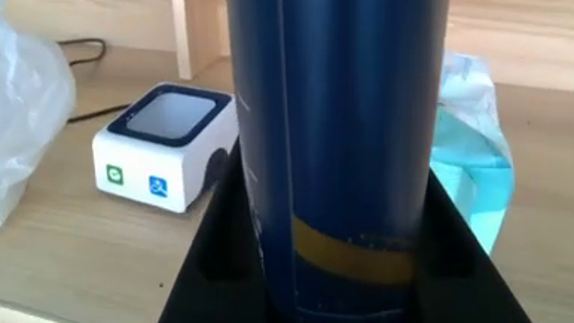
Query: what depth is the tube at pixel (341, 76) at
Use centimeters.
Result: 6
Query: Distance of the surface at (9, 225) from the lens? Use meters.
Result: 0.39
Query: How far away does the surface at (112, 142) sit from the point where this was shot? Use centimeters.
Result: 40
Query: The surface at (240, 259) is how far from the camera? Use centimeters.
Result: 8
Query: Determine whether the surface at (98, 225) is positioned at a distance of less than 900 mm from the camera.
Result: yes
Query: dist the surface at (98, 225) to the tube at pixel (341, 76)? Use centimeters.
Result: 37
